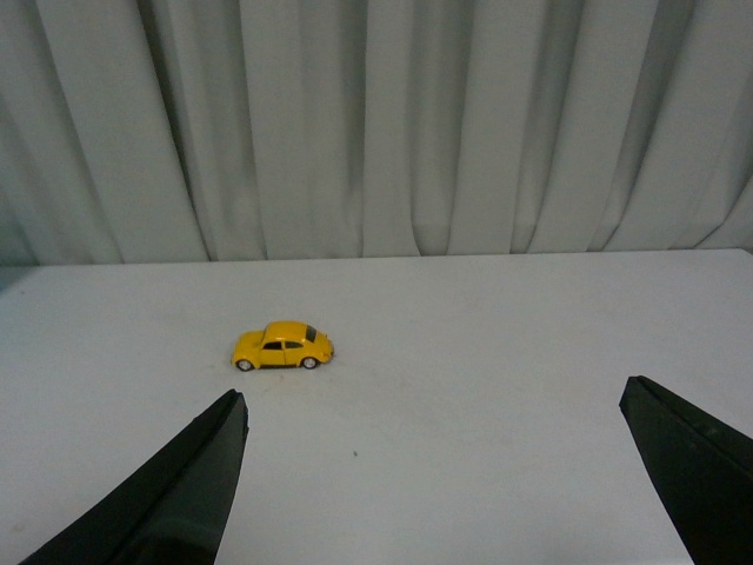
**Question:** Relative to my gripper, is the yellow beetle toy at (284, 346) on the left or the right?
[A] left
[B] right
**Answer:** A

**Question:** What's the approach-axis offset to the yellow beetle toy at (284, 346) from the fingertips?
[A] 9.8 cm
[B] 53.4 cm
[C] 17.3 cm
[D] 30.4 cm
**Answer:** D

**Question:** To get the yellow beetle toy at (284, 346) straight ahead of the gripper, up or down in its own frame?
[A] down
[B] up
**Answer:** A

